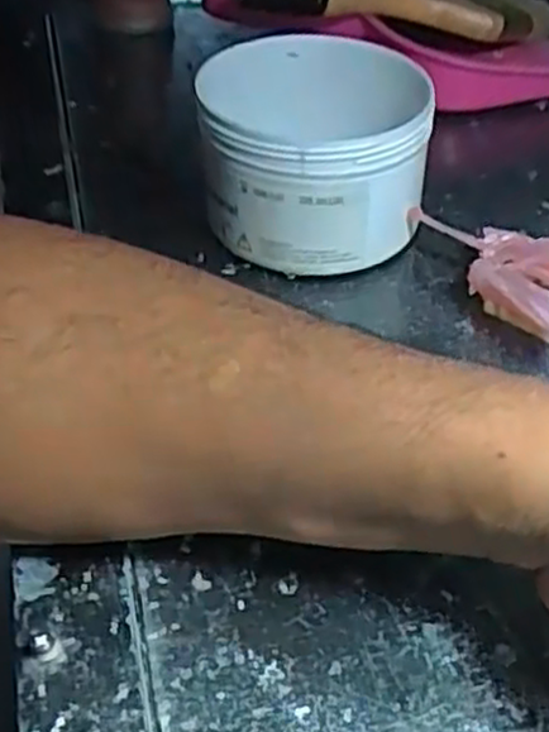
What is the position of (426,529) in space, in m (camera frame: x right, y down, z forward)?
(0.037, 0.040, 0.218)

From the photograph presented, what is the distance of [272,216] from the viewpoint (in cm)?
34.8

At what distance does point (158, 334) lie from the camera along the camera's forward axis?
23.4cm

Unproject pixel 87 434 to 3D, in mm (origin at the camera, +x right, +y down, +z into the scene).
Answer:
(-46, 17, 230)

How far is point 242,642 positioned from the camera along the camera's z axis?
24.4 cm

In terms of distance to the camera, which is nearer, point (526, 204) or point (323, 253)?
point (323, 253)

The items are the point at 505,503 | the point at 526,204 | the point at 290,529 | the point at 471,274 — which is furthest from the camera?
the point at 526,204

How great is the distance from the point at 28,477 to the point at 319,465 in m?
0.08

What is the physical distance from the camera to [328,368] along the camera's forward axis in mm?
216

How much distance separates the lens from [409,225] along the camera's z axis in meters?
0.37

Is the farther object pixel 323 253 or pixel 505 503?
pixel 323 253

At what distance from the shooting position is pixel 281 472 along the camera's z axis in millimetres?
217

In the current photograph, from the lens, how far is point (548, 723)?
0.22m

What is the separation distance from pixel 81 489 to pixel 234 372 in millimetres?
52

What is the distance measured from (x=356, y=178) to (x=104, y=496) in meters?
0.16

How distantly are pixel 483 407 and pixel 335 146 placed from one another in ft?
0.49

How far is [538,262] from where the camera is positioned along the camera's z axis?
0.35 metres

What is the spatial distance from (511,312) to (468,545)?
0.13 m

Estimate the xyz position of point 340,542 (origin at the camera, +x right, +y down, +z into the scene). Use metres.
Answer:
(0.018, 0.047, 0.237)

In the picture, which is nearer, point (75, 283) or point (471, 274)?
point (75, 283)

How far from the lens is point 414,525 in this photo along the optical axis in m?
0.22

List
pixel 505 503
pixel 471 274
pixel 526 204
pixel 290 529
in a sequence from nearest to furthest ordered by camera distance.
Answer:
1. pixel 505 503
2. pixel 290 529
3. pixel 471 274
4. pixel 526 204

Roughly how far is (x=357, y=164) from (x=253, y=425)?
14.3cm
